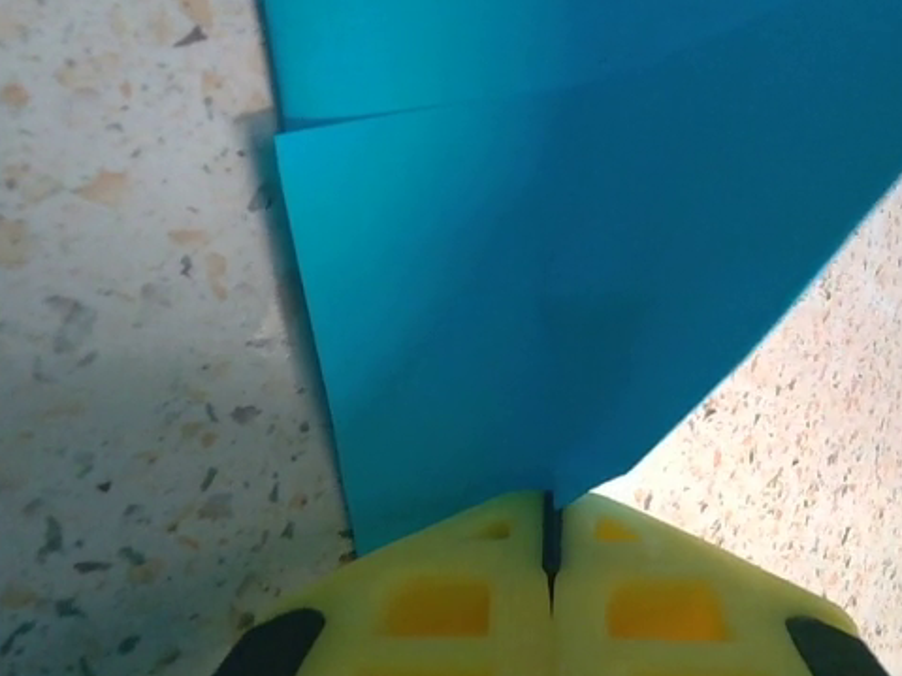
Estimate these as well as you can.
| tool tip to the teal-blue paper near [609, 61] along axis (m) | 0.026 |
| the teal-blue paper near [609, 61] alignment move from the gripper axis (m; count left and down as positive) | [-0.006, -0.054] |
